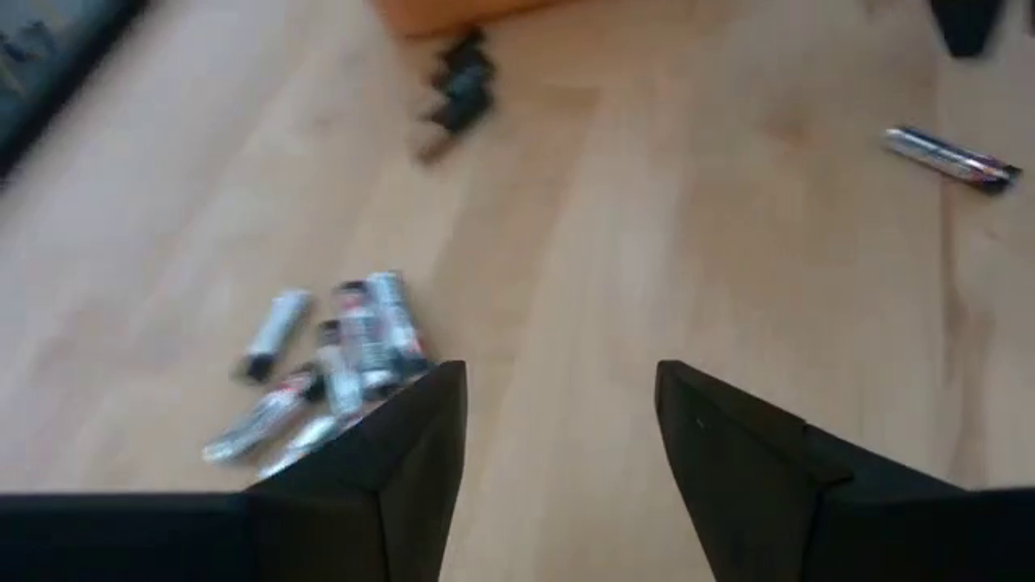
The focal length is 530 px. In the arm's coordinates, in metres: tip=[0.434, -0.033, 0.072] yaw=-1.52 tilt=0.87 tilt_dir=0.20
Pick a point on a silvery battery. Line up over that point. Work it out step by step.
Silvery battery: pixel (975, 168)
Spot straight below the gripper: (594, 463)
Offset right in the picture ≈ 0.150 m
Offset up in the picture ≈ 0.099 m
Picture right, in the arm's axes = (cos(yaw), sin(yaw)) = (cos(-1.52), sin(-1.52)) = (0.051, -0.999)
Picture up, in the arm's axes = (-sin(yaw), cos(yaw)) = (0.999, 0.051)
Move = offset right * picture right + offset up * picture up = 0.150 * (0.051, -0.999) + 0.099 * (0.999, 0.051) = (0.107, -0.145) m
New position = tip + move = (0.434, -0.033) + (0.107, -0.145) = (0.541, -0.178) m
Distance to move = sqrt(0.107^2 + (-0.145)^2) = 0.180 m
Lined up before moving (within 0.02 m)? 0.180 >= 0.02, so no
